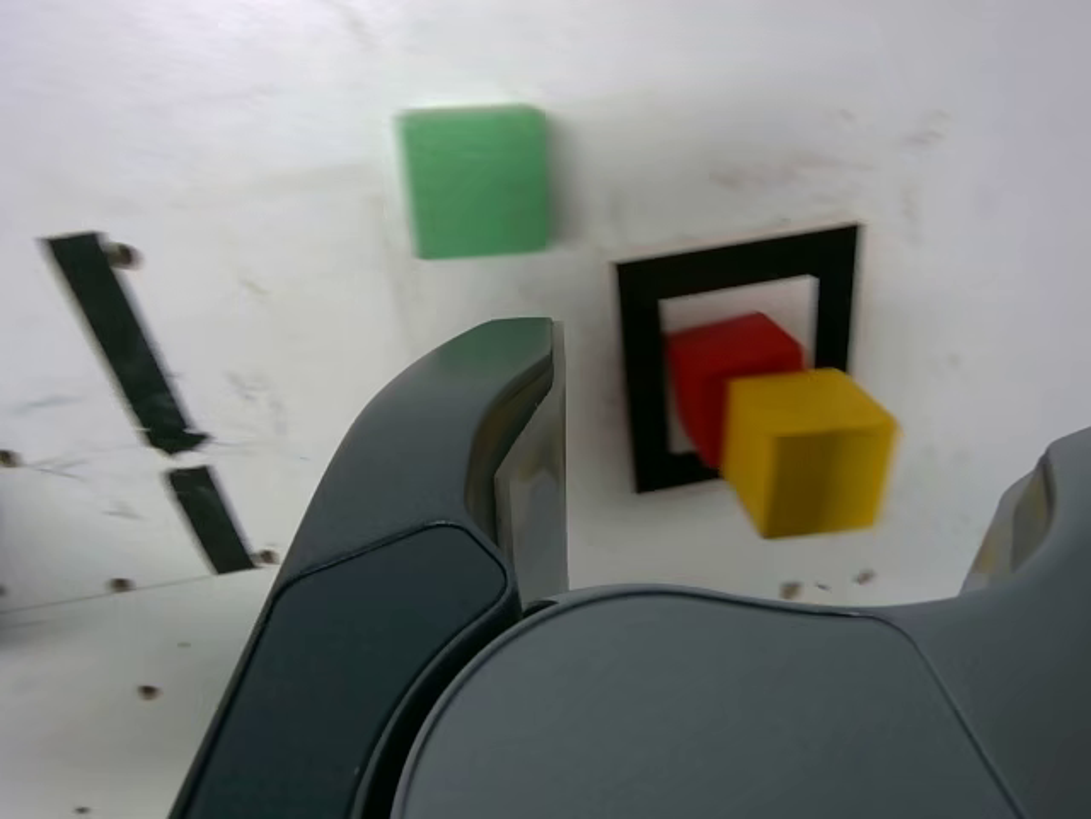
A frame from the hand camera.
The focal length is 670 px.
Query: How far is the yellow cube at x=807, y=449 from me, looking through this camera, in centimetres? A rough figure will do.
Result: approximately 20 cm
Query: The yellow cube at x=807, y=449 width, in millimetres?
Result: approximately 54 mm
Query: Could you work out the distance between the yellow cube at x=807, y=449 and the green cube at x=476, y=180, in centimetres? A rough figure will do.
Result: approximately 13 cm
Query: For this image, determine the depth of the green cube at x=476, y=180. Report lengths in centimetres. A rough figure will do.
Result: approximately 20 cm
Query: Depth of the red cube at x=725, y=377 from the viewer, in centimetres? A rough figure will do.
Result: approximately 23 cm
